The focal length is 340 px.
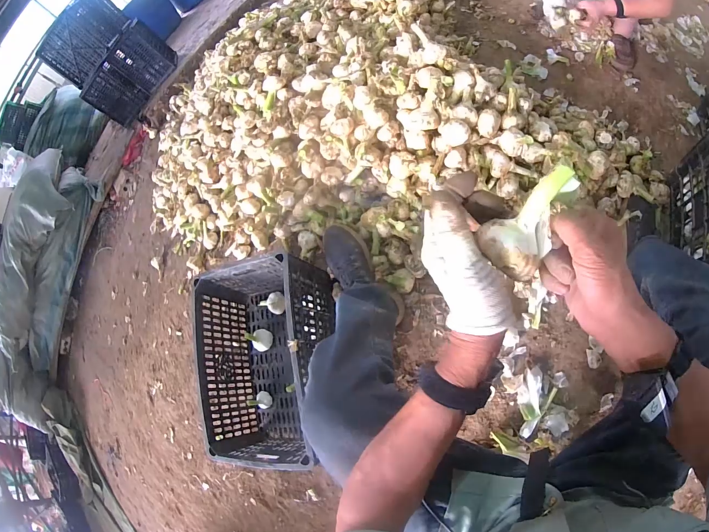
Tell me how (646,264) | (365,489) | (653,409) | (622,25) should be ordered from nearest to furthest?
(653,409), (365,489), (646,264), (622,25)

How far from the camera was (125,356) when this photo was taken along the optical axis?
4.023 ft

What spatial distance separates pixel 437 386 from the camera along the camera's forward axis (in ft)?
0.875

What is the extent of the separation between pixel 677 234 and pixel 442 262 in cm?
72.7

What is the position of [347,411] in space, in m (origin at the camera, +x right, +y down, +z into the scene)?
(-0.012, 0.153, 0.332)

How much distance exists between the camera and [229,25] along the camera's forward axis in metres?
1.527

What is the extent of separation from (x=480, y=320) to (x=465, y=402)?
0.258ft

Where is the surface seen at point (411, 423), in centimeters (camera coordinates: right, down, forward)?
(4.6, 13.8, 26.9)

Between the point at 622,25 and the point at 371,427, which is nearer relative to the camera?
the point at 371,427

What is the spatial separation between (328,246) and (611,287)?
0.648m

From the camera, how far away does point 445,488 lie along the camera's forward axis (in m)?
0.352

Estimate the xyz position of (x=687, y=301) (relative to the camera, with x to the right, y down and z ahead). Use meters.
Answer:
(0.417, 0.045, 0.264)

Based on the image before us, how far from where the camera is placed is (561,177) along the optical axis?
0.216 meters

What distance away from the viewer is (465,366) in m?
0.257

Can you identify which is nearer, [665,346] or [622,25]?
[665,346]

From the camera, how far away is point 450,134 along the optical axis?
61.1cm

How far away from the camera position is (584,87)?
71.6 centimetres

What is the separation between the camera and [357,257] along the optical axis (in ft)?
2.419

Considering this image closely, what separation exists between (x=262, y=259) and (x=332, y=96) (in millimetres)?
433

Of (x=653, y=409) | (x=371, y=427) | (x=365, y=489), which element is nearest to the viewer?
(x=653, y=409)

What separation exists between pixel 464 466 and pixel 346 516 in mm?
187

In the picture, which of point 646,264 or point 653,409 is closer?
point 653,409

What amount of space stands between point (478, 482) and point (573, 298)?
11.77 inches
